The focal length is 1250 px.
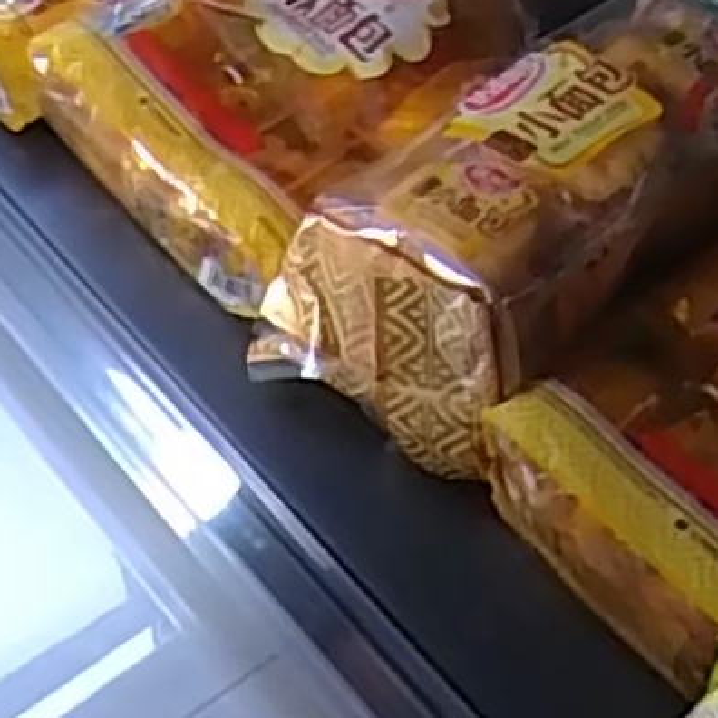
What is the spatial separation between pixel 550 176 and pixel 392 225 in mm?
68

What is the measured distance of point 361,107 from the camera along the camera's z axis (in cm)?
57.9

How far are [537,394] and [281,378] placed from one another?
112 mm

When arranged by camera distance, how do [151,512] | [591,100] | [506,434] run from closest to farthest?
[506,434] → [591,100] → [151,512]

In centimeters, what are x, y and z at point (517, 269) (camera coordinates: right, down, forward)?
(6.0, -3.4, 48.0)

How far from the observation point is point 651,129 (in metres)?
0.512

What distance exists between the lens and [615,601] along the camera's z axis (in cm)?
47.6

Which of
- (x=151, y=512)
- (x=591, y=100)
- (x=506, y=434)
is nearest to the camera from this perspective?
(x=506, y=434)

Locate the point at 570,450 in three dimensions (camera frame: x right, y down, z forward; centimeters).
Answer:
(7.8, 3.4, 47.0)

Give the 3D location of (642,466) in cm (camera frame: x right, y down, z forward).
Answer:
(10.3, 3.9, 46.7)

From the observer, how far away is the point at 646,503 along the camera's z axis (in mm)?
459

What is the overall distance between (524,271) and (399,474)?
11.2cm

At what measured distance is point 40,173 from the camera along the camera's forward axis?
628 millimetres

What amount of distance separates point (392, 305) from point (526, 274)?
5.3 cm

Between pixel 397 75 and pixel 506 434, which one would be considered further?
pixel 397 75

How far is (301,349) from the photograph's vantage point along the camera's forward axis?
0.525m

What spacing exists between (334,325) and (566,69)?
0.489 feet

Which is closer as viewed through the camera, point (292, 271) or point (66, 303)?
point (292, 271)

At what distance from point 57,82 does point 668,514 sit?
1.110ft

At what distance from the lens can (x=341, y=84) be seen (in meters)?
0.576

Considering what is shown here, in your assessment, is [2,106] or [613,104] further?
[2,106]

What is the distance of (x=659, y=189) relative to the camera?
1.691 feet

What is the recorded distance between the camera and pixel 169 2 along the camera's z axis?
592 mm
